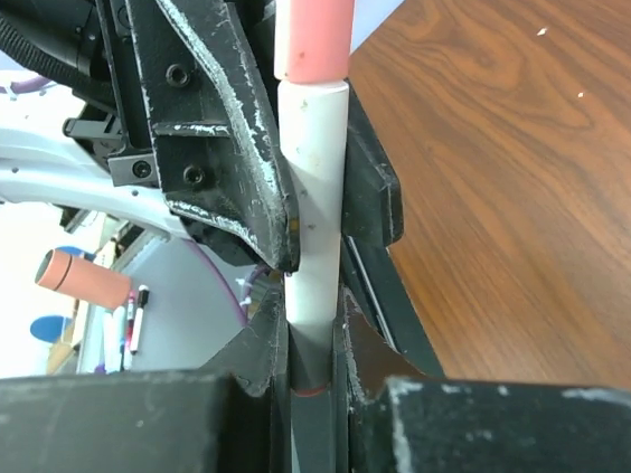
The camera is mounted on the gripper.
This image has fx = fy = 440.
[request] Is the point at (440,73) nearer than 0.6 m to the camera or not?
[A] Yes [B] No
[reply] [A] Yes
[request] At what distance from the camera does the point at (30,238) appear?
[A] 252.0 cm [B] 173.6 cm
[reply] [A] 252.0 cm
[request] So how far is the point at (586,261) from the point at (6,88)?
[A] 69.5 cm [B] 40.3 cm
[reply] [B] 40.3 cm
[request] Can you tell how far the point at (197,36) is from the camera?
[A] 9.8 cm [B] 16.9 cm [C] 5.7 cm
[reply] [A] 9.8 cm
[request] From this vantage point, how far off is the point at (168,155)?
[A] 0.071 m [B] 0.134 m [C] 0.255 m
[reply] [B] 0.134 m
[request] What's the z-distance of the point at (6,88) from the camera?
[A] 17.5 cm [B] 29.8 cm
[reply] [B] 29.8 cm
